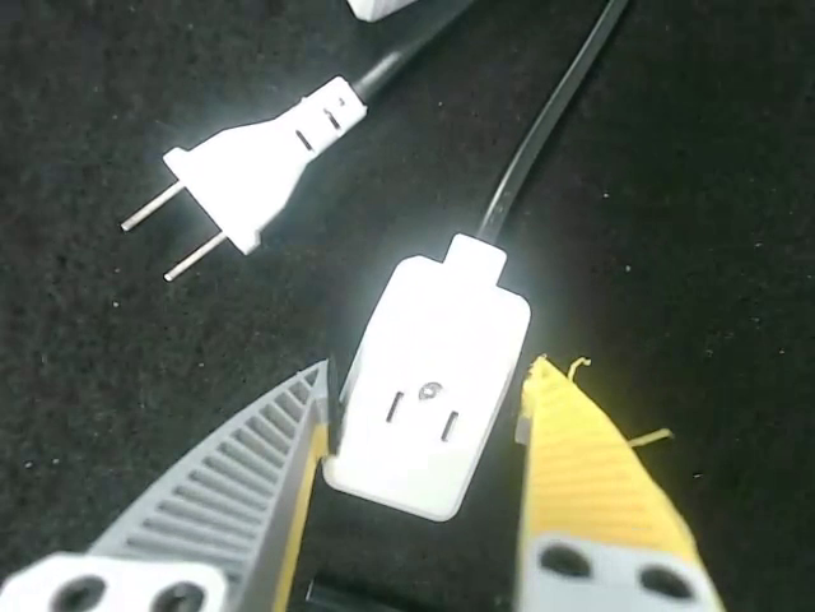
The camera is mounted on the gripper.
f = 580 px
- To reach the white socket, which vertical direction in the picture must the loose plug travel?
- down
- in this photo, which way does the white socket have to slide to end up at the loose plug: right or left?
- left
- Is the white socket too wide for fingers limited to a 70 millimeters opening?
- no
